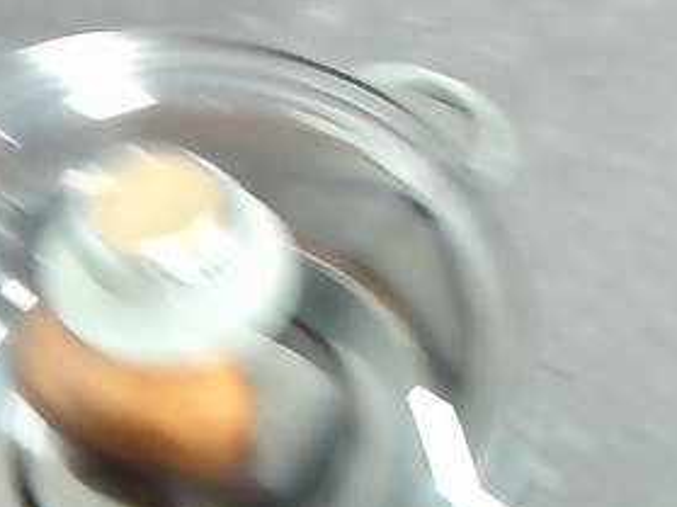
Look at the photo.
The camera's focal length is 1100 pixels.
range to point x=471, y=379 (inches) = 15
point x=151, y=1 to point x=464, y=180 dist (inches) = 12
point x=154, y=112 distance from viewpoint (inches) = 17
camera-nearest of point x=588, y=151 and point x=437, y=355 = point x=437, y=355
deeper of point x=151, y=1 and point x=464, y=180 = point x=151, y=1
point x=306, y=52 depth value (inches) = 24
